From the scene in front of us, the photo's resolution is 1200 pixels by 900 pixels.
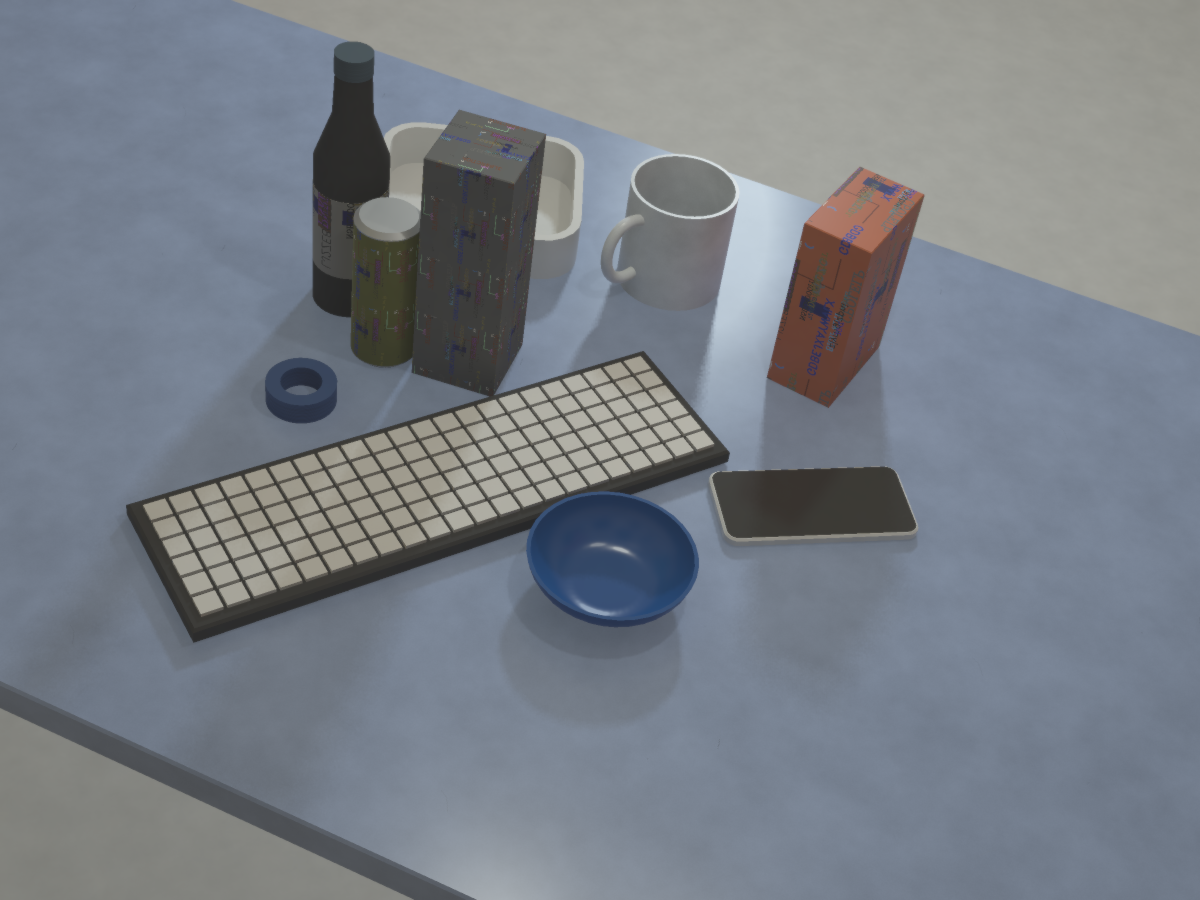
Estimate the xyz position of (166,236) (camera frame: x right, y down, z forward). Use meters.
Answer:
(-0.367, -0.181, 1.487)

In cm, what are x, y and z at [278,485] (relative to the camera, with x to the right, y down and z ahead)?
(-23.3, 2.6, 127.4)

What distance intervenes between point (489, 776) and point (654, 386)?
0.391 metres

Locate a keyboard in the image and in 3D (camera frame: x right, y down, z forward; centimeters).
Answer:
(415, 492), at (-13.5, 3.1, 128.1)

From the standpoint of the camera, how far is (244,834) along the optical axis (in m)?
1.989

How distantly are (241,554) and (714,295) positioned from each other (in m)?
0.498

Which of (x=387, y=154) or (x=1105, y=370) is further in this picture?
(x=1105, y=370)

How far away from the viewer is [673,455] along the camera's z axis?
134.4 centimetres

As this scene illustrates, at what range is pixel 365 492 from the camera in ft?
4.183

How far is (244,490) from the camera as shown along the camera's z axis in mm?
1262

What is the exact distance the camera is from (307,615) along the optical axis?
1208 mm

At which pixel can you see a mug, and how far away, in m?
(670, 243), 1.446 m

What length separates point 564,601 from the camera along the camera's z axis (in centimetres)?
119.9

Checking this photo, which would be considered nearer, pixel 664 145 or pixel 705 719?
pixel 705 719

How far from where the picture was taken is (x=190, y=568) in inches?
47.39

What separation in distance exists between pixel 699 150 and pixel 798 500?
184.4 cm

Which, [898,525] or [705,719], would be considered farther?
[898,525]

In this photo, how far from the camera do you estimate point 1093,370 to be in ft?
4.930

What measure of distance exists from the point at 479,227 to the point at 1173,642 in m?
0.592
